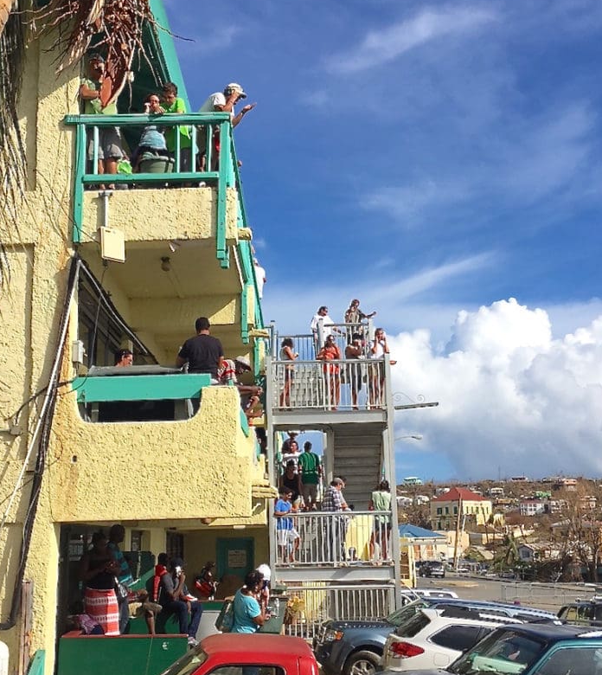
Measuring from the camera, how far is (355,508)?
1869 centimetres

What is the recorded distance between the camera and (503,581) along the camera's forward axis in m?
53.4

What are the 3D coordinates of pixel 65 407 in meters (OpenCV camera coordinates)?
(-2.47, 0.73, 8.87)

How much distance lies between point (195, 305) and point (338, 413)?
16.6 ft

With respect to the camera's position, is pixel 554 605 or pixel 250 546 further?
pixel 554 605

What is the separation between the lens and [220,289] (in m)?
12.0

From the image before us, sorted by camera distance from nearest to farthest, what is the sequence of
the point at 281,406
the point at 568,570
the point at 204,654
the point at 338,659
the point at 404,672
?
the point at 204,654 → the point at 404,672 → the point at 338,659 → the point at 281,406 → the point at 568,570

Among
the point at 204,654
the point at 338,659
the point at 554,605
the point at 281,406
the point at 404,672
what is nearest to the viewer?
the point at 204,654

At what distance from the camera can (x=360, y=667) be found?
13.1 meters

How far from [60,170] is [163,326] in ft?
11.0

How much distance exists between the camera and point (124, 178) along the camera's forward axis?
369 inches

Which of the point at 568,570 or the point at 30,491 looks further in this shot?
the point at 568,570

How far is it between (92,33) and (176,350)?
7945 millimetres

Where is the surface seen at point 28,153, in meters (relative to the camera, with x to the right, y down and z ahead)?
(-3.10, -2.09, 9.66)

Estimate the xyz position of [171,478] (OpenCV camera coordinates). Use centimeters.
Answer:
(-133, 144, 869)

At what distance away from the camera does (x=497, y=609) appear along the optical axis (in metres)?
14.3

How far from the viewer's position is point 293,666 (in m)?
4.96

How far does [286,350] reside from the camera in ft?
54.8

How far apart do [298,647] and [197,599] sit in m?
8.51

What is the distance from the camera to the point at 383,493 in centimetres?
1546

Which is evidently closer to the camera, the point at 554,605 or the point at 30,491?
the point at 30,491

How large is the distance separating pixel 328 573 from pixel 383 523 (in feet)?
4.30

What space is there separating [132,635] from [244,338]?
563 centimetres
